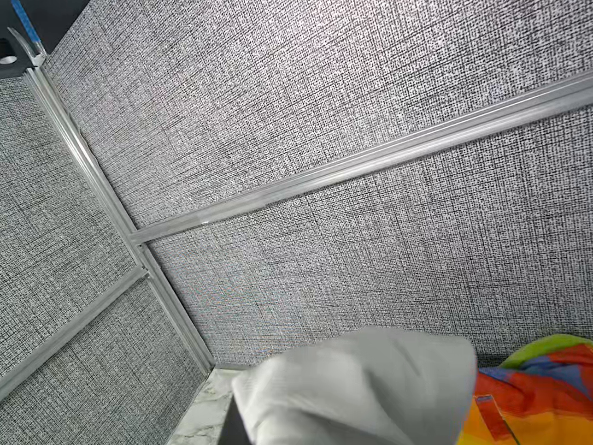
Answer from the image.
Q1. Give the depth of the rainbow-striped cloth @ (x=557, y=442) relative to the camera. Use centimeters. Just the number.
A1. 41.9

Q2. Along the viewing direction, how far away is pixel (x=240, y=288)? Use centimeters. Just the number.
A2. 85.1

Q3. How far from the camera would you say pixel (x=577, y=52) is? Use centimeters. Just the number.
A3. 41.9

